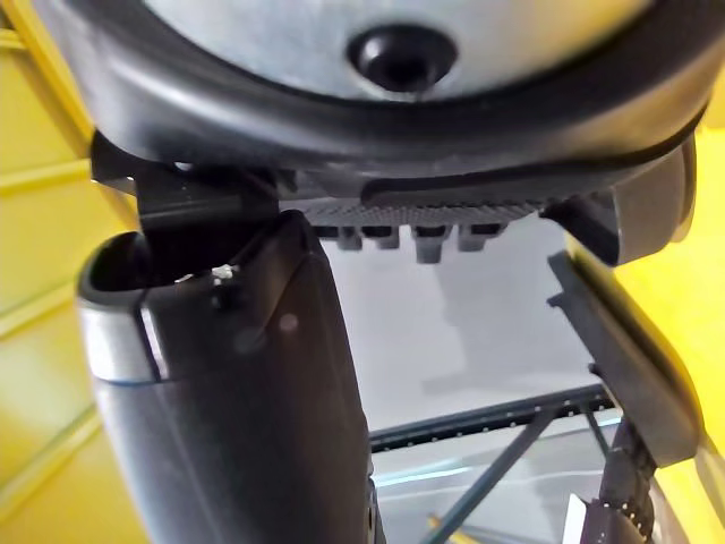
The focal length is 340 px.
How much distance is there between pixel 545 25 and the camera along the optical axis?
44mm

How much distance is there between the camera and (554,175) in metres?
0.059

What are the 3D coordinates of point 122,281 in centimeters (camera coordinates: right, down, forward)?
(-4.4, 0.1, 6.1)

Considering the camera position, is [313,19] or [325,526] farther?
[325,526]

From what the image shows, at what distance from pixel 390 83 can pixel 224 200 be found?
3.5 cm

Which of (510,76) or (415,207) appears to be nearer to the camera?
(510,76)

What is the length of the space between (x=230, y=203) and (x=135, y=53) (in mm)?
25

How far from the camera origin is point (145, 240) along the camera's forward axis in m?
0.063

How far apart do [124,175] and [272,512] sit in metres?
0.069

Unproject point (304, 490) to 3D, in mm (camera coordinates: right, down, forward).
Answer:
(-13, 41, 67)

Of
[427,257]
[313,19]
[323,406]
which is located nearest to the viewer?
[313,19]

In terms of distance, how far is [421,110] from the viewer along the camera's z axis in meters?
0.053

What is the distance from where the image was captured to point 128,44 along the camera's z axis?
0.048m

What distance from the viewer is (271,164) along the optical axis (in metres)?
0.061

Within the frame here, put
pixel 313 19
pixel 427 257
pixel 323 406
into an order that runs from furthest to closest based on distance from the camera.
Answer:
pixel 427 257 > pixel 323 406 > pixel 313 19

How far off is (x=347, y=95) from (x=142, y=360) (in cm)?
5.0

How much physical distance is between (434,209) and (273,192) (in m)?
0.036

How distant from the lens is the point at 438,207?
0.077 m

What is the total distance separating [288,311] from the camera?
64mm

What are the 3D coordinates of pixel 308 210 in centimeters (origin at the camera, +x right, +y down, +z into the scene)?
(-1.5, -1.7, 8.6)

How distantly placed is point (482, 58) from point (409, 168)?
1.8 cm

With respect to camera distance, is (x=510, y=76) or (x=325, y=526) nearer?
(x=510, y=76)

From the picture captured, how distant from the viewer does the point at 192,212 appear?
0.204ft
